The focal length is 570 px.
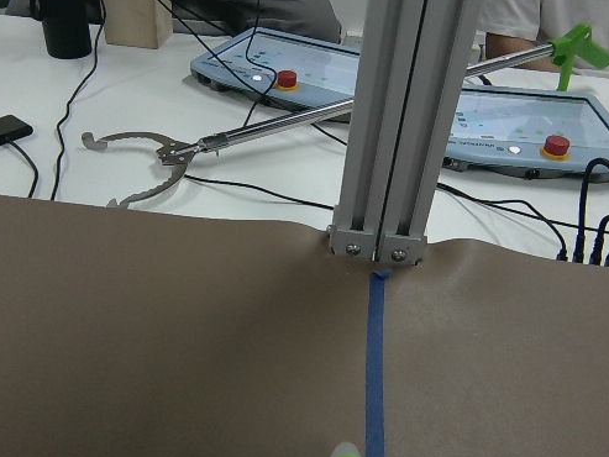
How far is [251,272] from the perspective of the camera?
1.306ft

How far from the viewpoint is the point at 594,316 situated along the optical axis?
390mm

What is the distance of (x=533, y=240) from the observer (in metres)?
0.633

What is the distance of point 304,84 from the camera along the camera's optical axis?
84.2 cm

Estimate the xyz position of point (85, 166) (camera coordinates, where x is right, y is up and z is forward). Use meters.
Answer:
(-0.262, 0.075, 0.684)

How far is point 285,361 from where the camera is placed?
0.340 m

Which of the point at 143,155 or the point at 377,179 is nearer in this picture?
the point at 377,179

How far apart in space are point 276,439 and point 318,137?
54.1 cm

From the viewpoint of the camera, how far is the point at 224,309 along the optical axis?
36.9 centimetres

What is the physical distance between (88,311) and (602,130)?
2.415ft

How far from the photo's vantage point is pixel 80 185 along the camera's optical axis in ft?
2.142

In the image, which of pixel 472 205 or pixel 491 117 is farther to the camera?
pixel 491 117

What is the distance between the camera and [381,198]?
38.2 centimetres

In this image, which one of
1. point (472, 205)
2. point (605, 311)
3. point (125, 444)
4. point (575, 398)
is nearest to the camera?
point (125, 444)

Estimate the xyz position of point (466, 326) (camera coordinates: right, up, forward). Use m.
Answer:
(0.106, -0.064, 0.373)

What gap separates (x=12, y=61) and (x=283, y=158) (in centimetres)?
50.7

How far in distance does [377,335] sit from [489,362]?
0.230 feet

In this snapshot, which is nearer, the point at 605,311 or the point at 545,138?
the point at 605,311

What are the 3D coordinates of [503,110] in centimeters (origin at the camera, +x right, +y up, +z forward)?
(29.2, 17.3, 83.5)

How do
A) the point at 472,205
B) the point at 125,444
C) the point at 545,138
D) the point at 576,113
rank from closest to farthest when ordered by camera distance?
the point at 125,444, the point at 472,205, the point at 545,138, the point at 576,113

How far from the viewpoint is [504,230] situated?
0.644 metres

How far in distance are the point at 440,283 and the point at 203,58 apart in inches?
24.86

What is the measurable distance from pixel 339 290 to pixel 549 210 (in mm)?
402
